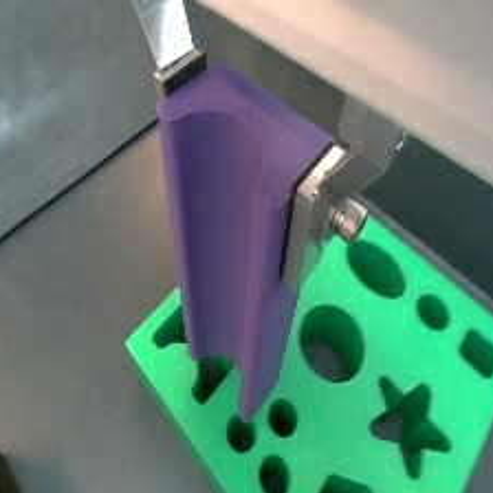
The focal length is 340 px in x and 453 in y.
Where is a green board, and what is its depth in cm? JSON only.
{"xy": [390, 392], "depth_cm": 27.0}
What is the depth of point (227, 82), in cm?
12.9
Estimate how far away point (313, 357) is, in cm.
32.2
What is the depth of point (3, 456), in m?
0.289
